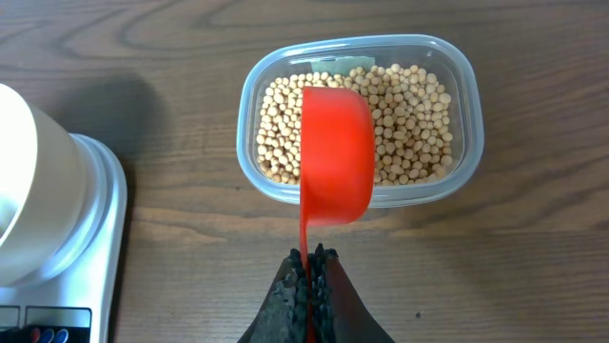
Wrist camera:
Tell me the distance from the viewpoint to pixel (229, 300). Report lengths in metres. about 0.257 m
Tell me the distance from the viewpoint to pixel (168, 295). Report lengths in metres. about 0.267 m
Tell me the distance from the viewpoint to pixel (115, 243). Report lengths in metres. about 0.275 m
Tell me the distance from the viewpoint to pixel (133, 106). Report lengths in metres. about 0.336 m
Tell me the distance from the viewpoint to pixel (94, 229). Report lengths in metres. about 0.267 m
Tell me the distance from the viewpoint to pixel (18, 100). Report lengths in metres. about 0.226 m
